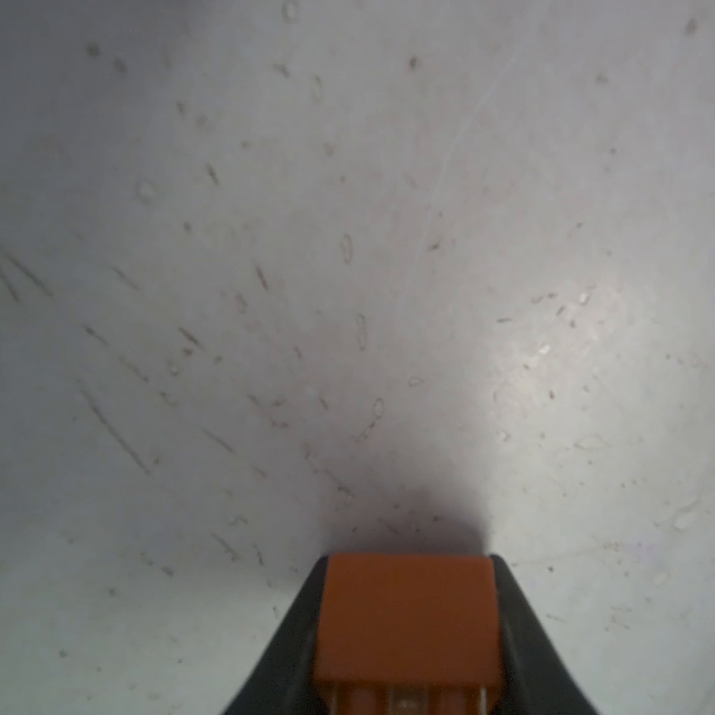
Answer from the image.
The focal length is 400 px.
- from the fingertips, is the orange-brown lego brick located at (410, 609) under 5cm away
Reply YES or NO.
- YES
